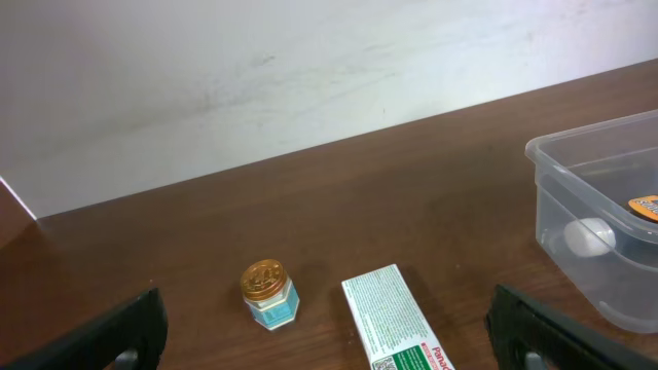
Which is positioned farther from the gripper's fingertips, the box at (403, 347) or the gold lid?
The gold lid.
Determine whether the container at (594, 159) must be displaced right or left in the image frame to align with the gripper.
Left.
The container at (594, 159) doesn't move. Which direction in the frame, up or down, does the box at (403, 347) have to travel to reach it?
Up.
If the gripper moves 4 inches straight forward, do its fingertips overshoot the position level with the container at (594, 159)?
Nope.
